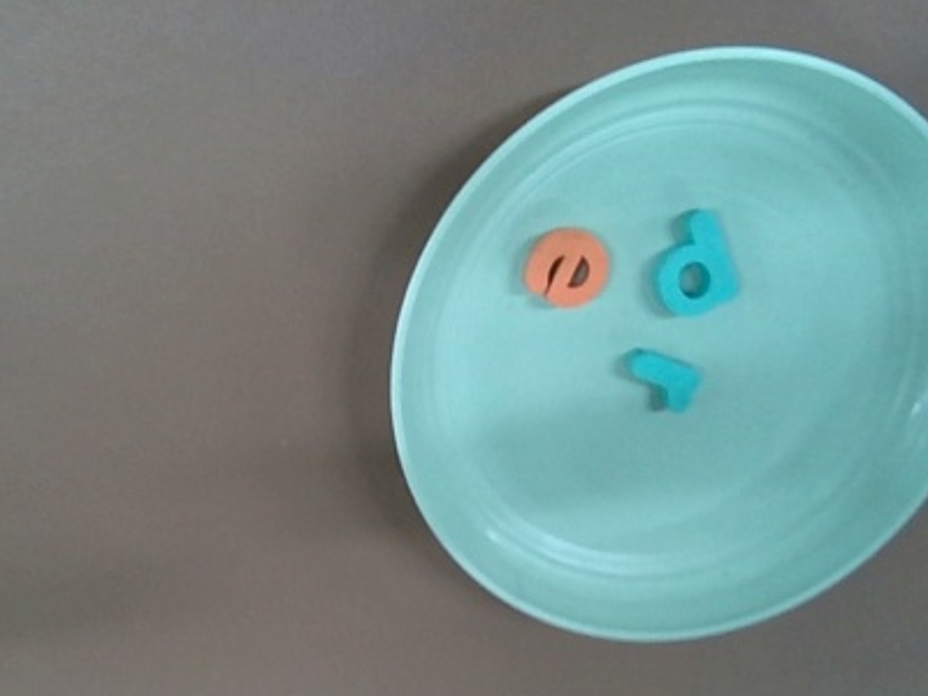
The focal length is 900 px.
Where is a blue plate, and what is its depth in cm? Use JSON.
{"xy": [627, 513], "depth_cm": 33.3}
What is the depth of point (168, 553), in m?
0.34
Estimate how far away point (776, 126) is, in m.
0.28
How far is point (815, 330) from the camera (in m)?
0.31
